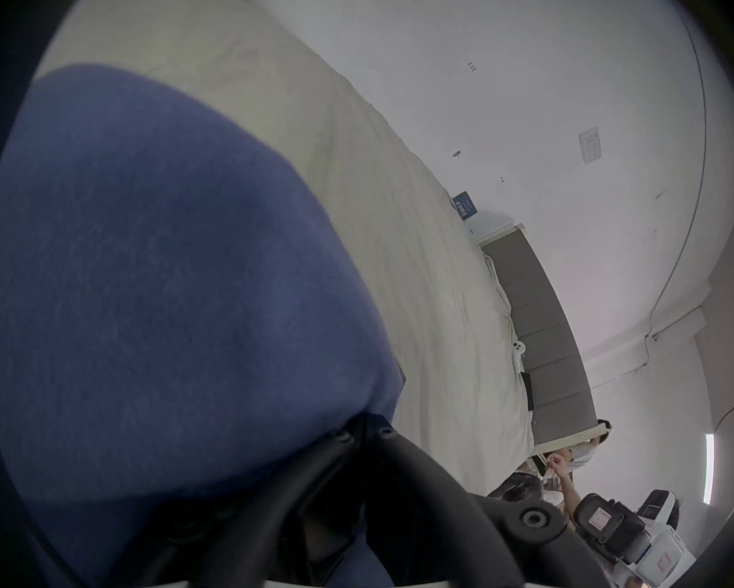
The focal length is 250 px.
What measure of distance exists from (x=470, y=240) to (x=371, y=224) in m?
0.944

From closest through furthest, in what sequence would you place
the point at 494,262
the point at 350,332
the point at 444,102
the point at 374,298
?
the point at 350,332 → the point at 374,298 → the point at 444,102 → the point at 494,262

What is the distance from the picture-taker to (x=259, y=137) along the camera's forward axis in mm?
151

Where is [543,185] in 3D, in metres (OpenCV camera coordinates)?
(1.040, -0.645, 1.147)

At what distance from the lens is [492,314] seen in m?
0.745

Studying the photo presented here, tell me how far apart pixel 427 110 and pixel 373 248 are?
1.036 meters

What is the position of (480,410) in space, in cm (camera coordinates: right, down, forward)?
(17.9, 17.9, 33.7)

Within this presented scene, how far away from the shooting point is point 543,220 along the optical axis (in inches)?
53.30

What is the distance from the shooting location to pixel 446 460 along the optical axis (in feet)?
0.666

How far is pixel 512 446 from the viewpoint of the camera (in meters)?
0.465

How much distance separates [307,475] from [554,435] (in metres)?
1.130

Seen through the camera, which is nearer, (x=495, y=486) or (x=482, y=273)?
(x=495, y=486)

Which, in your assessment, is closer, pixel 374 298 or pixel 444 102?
pixel 374 298

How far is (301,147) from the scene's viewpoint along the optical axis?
19.4cm

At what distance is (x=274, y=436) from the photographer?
0.267 ft

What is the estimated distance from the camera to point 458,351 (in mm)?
332

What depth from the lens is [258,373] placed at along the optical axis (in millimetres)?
88

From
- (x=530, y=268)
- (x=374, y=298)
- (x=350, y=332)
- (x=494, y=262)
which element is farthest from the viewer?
(x=494, y=262)

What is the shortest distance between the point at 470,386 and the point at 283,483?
34.0cm

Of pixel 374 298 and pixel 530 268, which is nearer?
pixel 374 298

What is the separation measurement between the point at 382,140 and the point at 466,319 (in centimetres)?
42.9

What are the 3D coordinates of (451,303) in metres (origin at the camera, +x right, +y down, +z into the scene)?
(0.137, 0.015, 0.389)

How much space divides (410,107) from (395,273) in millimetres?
1015
